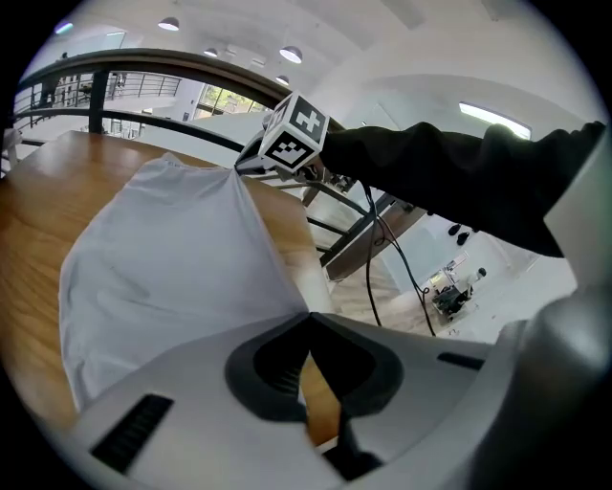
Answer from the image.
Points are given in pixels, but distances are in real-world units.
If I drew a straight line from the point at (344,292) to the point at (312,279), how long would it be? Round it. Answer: About 54 inches
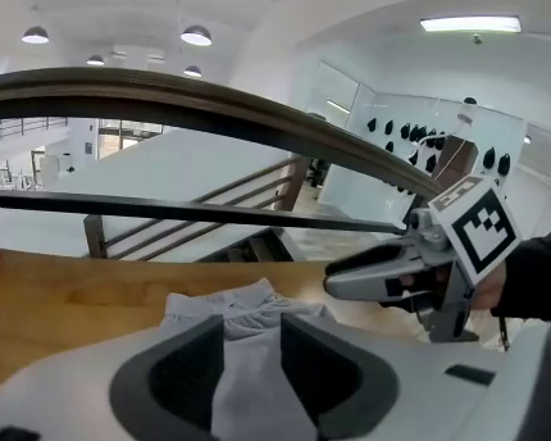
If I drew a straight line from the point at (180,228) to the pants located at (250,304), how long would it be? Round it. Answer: About 75 inches
